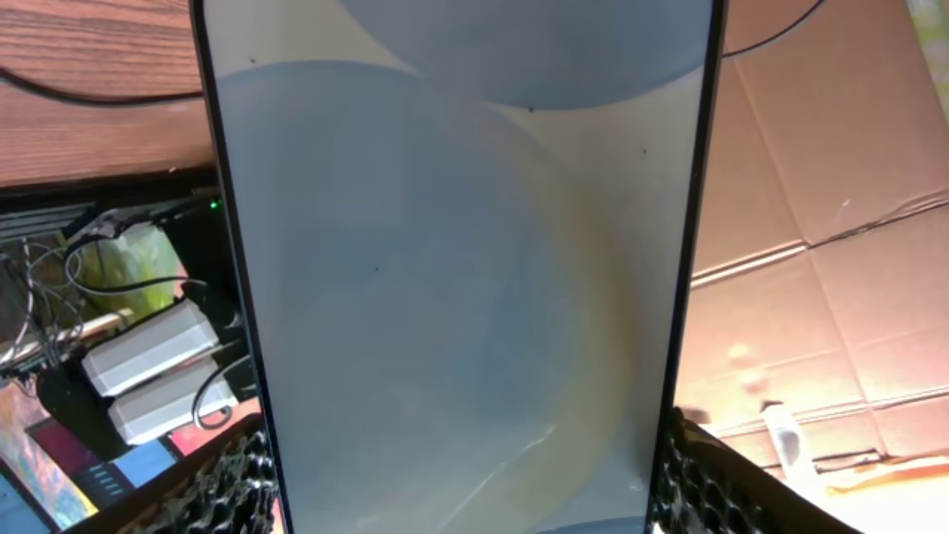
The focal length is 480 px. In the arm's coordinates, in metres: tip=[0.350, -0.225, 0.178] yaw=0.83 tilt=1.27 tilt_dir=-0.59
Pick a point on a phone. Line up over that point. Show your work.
Phone: pixel (461, 267)
Spot straight below the gripper: (471, 438)
Offset right in the picture ≈ 0.014 m, ignoring height (the point only appears left of the landing spot because of the viewpoint)
Offset up in the picture ≈ 0.013 m
Picture right, in the arm's axes = (cos(yaw), sin(yaw)) = (cos(0.83), sin(0.83)) = (0.675, 0.738)
Picture up, in the arm's axes = (-sin(yaw), cos(yaw)) = (-0.738, 0.675)
Move = offset right × picture right + offset up × picture up = 0.014 × (0.675, 0.738) + 0.013 × (-0.738, 0.675) = (0.000, 0.019) m
New position = tip + move = (0.350, -0.225) + (0.000, 0.019) = (0.350, -0.206) m
Distance to move = √(0.000² + 0.019²) = 0.019 m
Already lined up (within 0.02 m)? 0.019 < 0.02, so yes
